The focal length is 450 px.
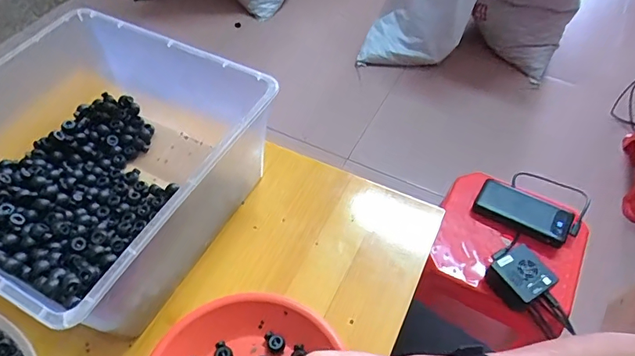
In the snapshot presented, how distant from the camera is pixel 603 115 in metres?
1.298

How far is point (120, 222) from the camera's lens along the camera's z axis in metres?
0.512

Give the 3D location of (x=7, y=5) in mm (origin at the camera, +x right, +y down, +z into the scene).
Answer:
(-1048, -585, 1511)

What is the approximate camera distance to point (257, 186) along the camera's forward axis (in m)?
0.550

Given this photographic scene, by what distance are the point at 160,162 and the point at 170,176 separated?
2.6 cm

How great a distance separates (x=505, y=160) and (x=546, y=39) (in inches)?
15.47

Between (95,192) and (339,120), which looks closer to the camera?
(95,192)

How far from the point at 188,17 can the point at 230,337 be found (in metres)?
1.278

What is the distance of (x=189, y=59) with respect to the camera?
505 millimetres

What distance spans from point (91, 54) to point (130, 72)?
2.03 inches

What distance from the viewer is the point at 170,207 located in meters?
0.382

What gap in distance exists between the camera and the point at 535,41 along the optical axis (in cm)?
128.0

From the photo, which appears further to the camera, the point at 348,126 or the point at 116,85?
the point at 348,126

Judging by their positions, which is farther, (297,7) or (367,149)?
(367,149)

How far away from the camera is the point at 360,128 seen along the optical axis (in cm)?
162.7

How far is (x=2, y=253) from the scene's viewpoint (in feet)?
1.417

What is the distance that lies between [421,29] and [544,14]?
32.4 centimetres

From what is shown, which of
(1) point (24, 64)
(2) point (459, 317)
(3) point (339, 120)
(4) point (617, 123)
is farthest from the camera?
(3) point (339, 120)

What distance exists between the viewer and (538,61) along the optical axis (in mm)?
1356

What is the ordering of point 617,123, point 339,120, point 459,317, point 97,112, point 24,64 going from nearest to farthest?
1. point 24,64
2. point 97,112
3. point 459,317
4. point 617,123
5. point 339,120

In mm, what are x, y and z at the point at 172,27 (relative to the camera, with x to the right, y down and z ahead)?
(-487, -505, 1500)

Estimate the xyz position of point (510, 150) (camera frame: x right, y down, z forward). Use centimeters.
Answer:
(62.5, -9.0, 145.1)

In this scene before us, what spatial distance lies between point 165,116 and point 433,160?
1117mm
